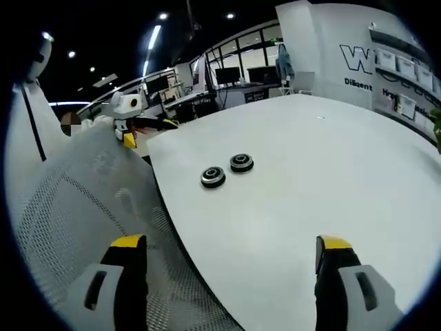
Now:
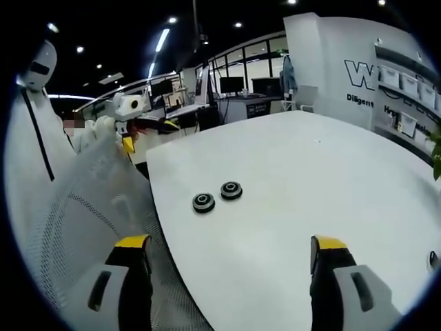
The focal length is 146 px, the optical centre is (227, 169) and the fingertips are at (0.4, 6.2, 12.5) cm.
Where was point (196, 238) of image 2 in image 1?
[207, 215]
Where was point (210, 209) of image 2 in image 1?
[220, 183]
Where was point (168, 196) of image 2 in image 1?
[173, 177]
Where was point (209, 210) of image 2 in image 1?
[218, 184]
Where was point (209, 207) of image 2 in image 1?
[219, 181]
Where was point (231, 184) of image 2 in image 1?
[241, 156]
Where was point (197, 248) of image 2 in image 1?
[208, 226]
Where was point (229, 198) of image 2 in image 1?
[240, 170]
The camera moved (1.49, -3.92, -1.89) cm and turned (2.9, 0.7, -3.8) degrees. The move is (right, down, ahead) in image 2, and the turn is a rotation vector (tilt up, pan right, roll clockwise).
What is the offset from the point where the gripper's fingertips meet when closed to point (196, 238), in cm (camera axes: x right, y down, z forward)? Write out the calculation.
Same point in image 1: (207, 215)
Lens distortion: too large to triangulate
Depth ≈ 21.8 cm
Right of the camera ≈ -5.1 cm
Down from the camera ≈ 11.4 cm
From the fingertips = (right, down, depth) − fingertips = (-5.1, 11.4, 21.8) − (0.4, 6.2, 12.5) = (-5.5, 5.2, 9.3) cm
Between the fingers? no
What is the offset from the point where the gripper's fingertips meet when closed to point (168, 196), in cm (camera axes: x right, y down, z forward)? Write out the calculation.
Same point in image 1: (173, 177)
Lens distortion: too large to triangulate
Depth ≈ 31.8 cm
Right of the camera ≈ -13.8 cm
Down from the camera ≈ 6.3 cm
From the fingertips = (right, down, depth) − fingertips = (-13.8, 6.3, 31.8) − (0.4, 6.2, 12.5) = (-14.2, 0.1, 19.3) cm
Between the fingers? no
